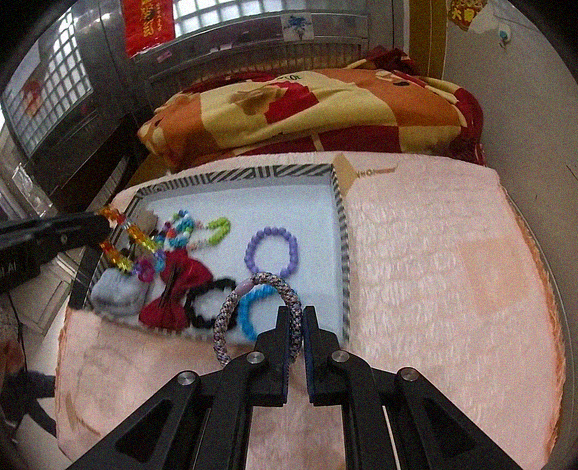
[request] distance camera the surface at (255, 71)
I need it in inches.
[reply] Roughly 17.3 in.
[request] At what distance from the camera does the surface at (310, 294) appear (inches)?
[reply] Roughly 8.5 in.
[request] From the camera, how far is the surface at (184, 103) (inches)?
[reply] I'd estimate 13.1 in.
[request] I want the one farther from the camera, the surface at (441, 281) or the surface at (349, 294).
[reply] The surface at (441, 281) is more distant.
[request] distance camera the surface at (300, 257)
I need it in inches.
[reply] It's roughly 9.4 in from the lens.
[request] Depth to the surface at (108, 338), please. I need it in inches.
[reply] It's roughly 8.0 in from the lens.
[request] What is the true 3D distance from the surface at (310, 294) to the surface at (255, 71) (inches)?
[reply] roughly 23.1 in
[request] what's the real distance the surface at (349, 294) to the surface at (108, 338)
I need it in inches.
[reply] I'd say 11.7 in.
